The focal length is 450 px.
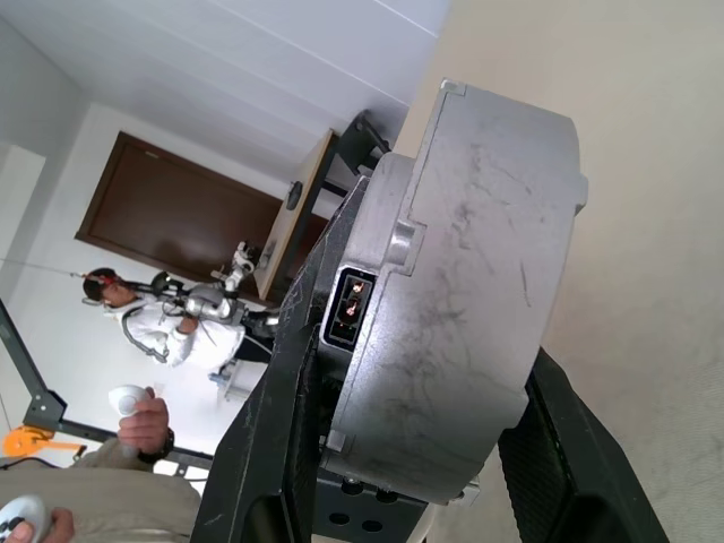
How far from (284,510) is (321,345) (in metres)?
0.03

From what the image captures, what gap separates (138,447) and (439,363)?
90.9cm

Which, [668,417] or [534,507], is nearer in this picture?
[534,507]

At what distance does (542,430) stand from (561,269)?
24 mm

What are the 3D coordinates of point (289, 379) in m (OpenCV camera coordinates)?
(-0.010, 0.017, 0.068)

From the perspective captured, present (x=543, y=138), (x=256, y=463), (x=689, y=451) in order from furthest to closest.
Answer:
1. (x=689, y=451)
2. (x=543, y=138)
3. (x=256, y=463)

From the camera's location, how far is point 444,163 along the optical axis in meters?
0.08

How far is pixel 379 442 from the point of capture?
7.6 centimetres

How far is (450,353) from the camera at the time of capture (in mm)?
69

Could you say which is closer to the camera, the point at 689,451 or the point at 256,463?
the point at 256,463

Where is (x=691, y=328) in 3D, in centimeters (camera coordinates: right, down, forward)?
(12.5, 2.3, 16.3)

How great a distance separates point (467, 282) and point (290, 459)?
3.8 centimetres

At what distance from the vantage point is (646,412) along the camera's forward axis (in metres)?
0.17

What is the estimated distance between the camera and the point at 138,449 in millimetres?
817

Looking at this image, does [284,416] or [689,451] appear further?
[689,451]

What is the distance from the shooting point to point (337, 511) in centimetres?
10.4

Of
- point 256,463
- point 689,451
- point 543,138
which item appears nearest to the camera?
point 256,463

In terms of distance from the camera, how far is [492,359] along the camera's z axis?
0.07m

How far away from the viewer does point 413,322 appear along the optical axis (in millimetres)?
70

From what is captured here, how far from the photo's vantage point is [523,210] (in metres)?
0.07

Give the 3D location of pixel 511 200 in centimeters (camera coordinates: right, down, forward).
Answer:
(2.7, -1.1, 7.6)

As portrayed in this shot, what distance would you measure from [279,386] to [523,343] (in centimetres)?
3.7

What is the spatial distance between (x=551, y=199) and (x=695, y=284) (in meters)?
0.14
